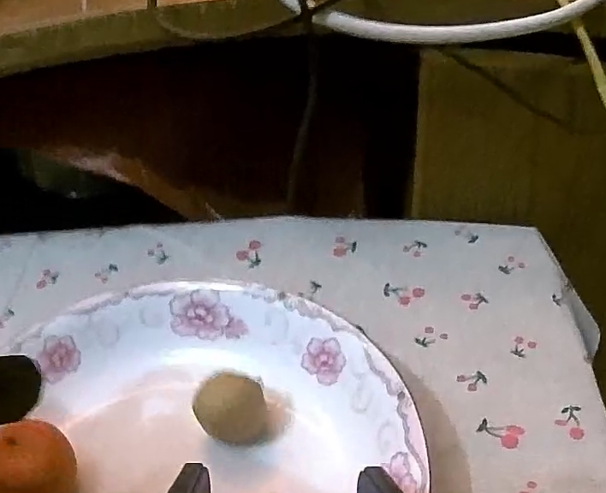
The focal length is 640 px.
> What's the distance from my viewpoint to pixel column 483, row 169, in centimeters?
Close to 31.7 cm.
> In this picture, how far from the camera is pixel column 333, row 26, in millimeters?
It's roughly 261 mm from the lens.
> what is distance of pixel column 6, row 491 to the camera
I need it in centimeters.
Looks like 18.6 cm.
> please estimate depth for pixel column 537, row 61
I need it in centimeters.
Approximately 27.9 cm.
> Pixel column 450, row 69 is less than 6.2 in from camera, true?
No
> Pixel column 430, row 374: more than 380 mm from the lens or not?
No
